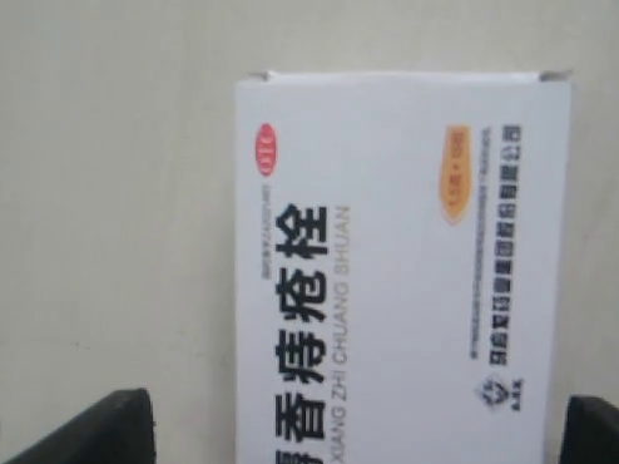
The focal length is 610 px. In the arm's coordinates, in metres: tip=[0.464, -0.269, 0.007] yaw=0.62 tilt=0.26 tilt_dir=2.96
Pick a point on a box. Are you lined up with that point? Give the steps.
Box: at (399, 195)
Going straight down, the gripper lands at: (367, 437)
Offset right in the image ~ 0.006 m
Offset up in the image ~ 0.047 m
Image right, in the arm's axes = (cos(yaw), sin(yaw)) = (cos(0.62), sin(0.62)) = (0.814, 0.581)
Image up, in the arm's axes = (-sin(yaw), cos(yaw)) = (-0.581, 0.814)
Move = offset right * image right + offset up * image up = 0.006 * (0.814, 0.581) + 0.047 * (-0.581, 0.814) = (-0.022, 0.042) m
Goal = tip + move = (0.464, -0.269) + (-0.022, 0.042) = (0.442, -0.227) m
Distance to move = sqrt((-0.022)**2 + 0.042**2) = 0.047 m
Lined up (within 0.02 m)? 0.047 >= 0.02, so no
